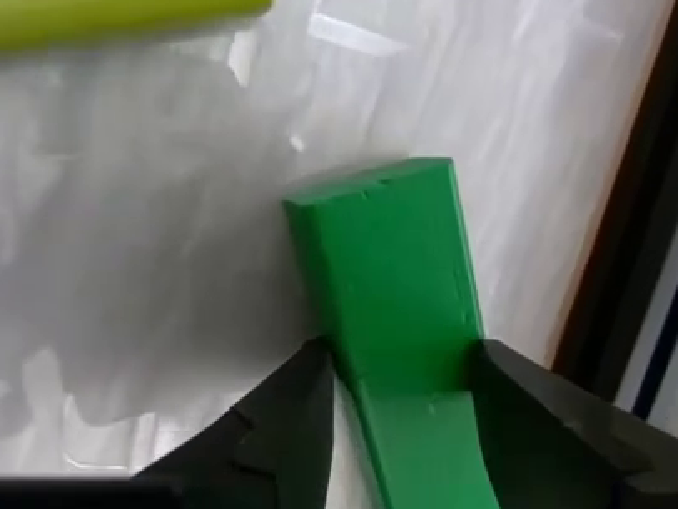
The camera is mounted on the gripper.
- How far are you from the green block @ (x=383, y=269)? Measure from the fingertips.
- 0.027 m
